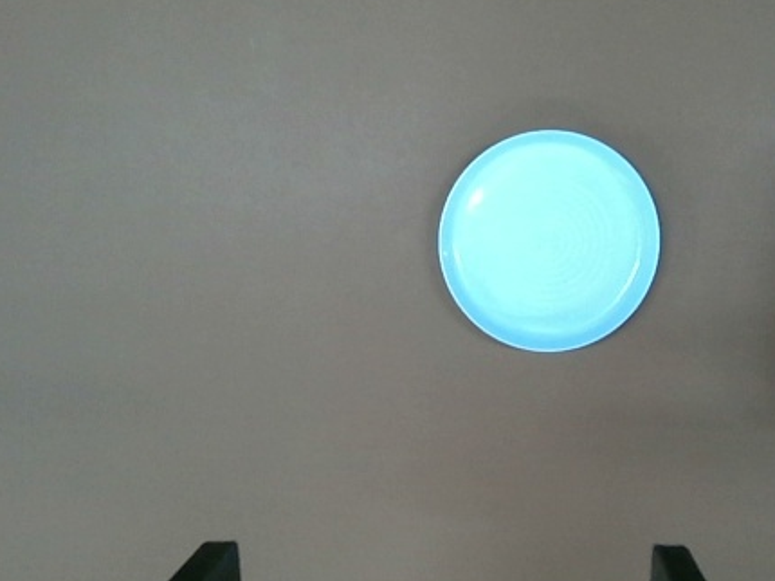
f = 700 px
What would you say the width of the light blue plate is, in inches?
7.3 in
